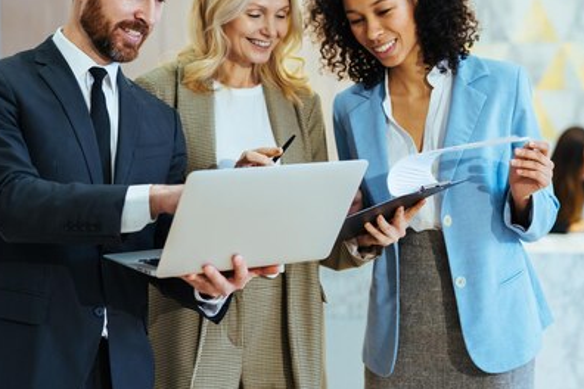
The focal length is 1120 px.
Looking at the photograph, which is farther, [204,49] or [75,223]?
[204,49]

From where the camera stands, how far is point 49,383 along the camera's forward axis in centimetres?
182

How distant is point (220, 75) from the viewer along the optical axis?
2.45 metres

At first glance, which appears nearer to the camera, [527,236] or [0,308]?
[0,308]

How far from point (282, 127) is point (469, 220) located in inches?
18.0

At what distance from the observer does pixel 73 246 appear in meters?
1.88

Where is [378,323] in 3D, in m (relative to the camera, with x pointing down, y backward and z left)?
(0.27, -2.33, -0.18)

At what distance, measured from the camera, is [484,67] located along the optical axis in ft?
7.53

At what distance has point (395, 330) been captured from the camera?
2277 mm

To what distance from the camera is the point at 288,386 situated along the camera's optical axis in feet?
7.74

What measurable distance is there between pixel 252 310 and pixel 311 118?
0.45m

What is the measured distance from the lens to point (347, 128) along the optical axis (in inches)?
93.7

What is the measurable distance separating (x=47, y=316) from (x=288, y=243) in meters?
0.41

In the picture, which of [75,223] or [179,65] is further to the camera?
[179,65]

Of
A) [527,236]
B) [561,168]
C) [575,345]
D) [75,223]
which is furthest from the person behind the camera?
[561,168]

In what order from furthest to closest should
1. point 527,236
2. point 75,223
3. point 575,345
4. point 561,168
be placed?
1. point 561,168
2. point 575,345
3. point 527,236
4. point 75,223

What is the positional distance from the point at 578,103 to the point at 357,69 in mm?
4116

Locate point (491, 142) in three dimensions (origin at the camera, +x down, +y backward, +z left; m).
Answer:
(-0.10, -2.04, -0.36)

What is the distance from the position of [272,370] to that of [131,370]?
0.47 meters

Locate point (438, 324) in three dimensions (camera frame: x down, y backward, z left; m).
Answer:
(0.26, -2.27, -0.30)

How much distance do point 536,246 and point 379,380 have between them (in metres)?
2.02

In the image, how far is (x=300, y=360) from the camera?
234 cm

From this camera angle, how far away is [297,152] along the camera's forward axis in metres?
2.43
